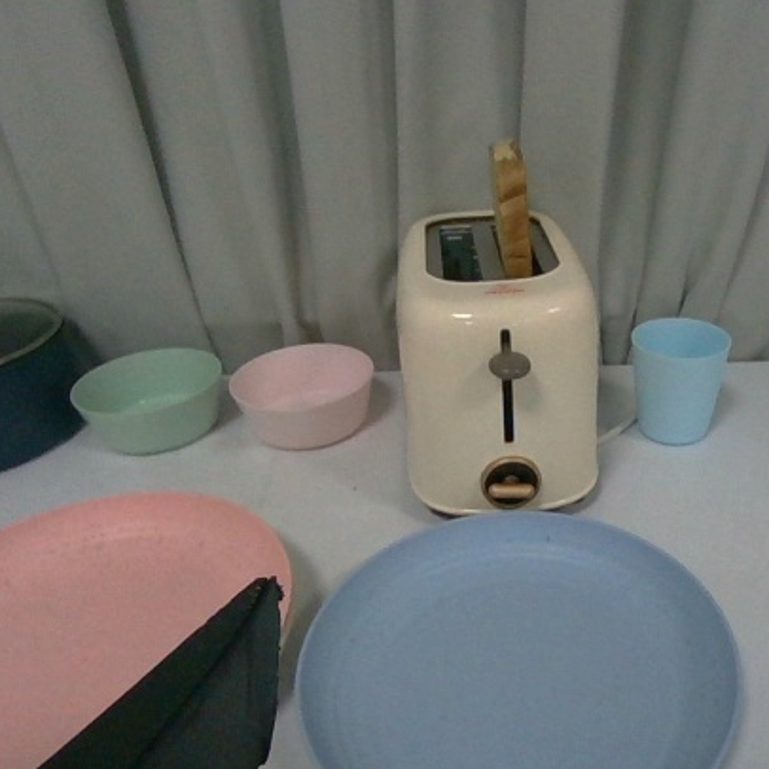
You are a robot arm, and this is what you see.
Q: Panning a tight window horizontally from the toaster toward the whole blue cup: is that a pan to the left or right?
Options: left | right
A: right
Q: Suppose the right arm holds the toaster and the left arm holds the whole blue cup, each across its width. Which arm has its fingers closer together, left arm or right arm?
Options: right arm | left arm
A: left arm
Q: Someone mistakenly called the smaller of these two the bigger one. Which did they call bigger, the whole blue cup or the toaster?
Options: the whole blue cup | the toaster
A: the whole blue cup
Q: Of left or right, which half of the picture lacks the part of the blue plate at 519,679?
Options: right | left
A: left
Q: If the whole blue cup and the toaster swapped places, which one would move rightward in the picture, the whole blue cup or the toaster?
Options: the whole blue cup | the toaster
A: the toaster
